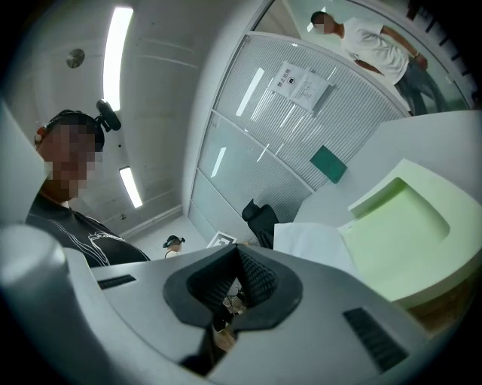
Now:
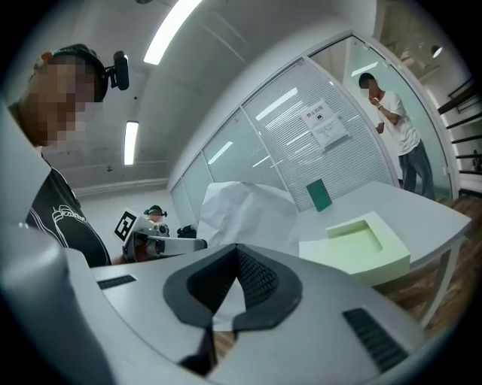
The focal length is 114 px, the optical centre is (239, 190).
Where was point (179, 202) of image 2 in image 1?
[198, 223]
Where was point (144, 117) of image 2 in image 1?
[135, 159]
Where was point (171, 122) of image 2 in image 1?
[161, 153]
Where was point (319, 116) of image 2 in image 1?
[291, 80]
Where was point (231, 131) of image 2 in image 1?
[216, 138]
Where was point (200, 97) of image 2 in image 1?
[176, 119]
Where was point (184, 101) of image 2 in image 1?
[163, 129]
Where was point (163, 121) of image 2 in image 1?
[153, 156]
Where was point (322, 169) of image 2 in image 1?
[324, 135]
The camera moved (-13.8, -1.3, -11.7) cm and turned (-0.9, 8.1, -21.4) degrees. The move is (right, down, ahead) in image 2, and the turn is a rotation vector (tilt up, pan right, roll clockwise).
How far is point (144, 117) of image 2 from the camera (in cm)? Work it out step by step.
In image 1: (135, 159)
Lens distortion: too large to triangulate
Estimated depth ≈ 183.3 cm
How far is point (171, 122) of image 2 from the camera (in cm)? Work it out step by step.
In image 1: (161, 153)
Lens distortion: too large to triangulate
Estimated depth ≈ 230.3 cm
